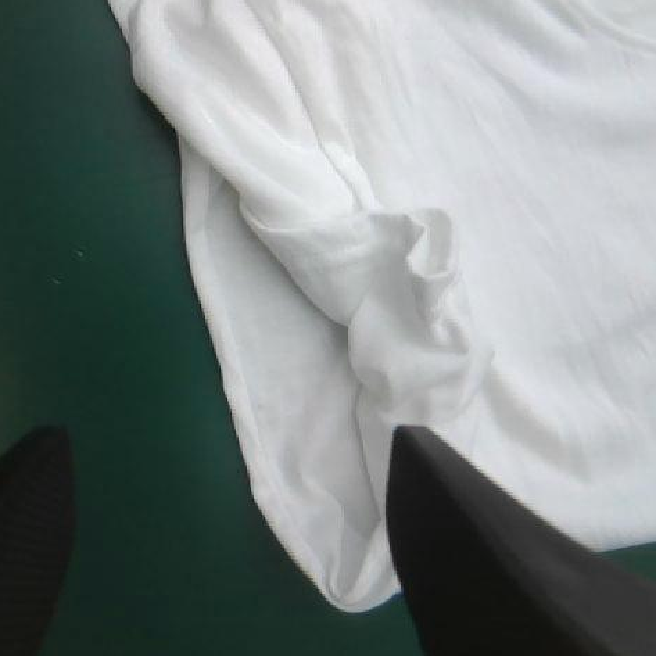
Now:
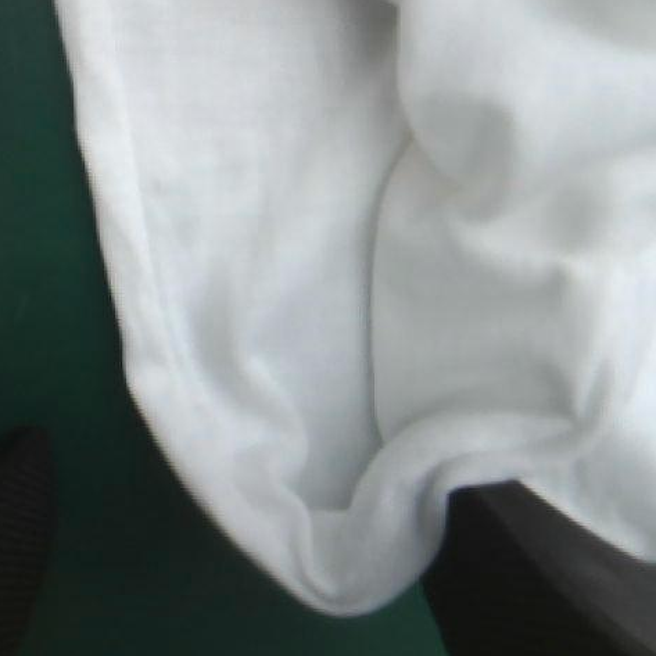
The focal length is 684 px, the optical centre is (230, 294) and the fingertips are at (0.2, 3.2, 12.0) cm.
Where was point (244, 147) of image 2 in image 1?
[295, 386]
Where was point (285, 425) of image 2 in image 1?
[330, 509]
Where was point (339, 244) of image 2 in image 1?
[342, 424]
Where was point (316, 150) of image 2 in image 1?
[325, 385]
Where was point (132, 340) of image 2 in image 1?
[253, 477]
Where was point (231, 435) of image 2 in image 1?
[303, 517]
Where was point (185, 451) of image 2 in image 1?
[281, 526]
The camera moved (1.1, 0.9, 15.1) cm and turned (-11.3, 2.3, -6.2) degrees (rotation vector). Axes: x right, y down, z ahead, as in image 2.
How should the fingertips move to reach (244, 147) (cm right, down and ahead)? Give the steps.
In image 1: (295, 386)
Lens distortion: small
Corrected for the turn = (295, 386) rotated by (11.3, -2.3, 6.2) degrees = (264, 256)
Disparity in y = 256 - 147 = 109 px
Pixels from centre = 256 - 294 = -38 px
Depth = (focal length * move down - pixels from centre * move ahead) / disparity = (684 * 0.9 - (-38) * 15.1) / 109 = (615.6 - (-573.8)) / 109 = 1189.4 / 109 = 10.9 cm
Right of the camera = (x - centre x) * depth / focal length = (244 - 230) * 10.9 / 684 = 0.2 cm
Down from the camera = (y - centre y) * depth / focal length = (147 - 294) * 10.9 / 684 = -2.3 cm
Offset = (right, down, depth) - fingertips = (0.2, -2.3, 10.9) - (0.2, 3.2, 12.0) = (0.0, -5.5, -1.1) cm
Between the fingers? no
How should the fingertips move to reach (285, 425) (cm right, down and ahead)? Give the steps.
In image 1: (330, 509)
Lens distortion: small
Corrected for the turn = (330, 509) rotated by (11.3, -2.3, 6.2) degrees = (283, 375)
Disparity in y = 375 - 425 = -50 px
Pixels from centre = 375 - 294 = 81 px
Depth = (focal length * move down - pixels from centre * move ahead) / disparity = (684 * 0.9 - 81 * 15.1) / (-50) = (615.6 - 1223.1) / (-50) = -607.5 / (-50) = 12.2 cm
Right of the camera = (x - centre x) * depth / focal length = (285 - 230) * 12.2 / 684 = 1.0 cm
Down from the camera = (y - centre y) * depth / focal length = (425 - 294) * 12.2 / 684 = 2.3 cm
Offset = (right, down, depth) - fingertips = (1.0, 2.3, 12.2) - (0.2, 3.2, 12.0) = (0.8, -0.9, 0.2) cm
Between the fingers? yes
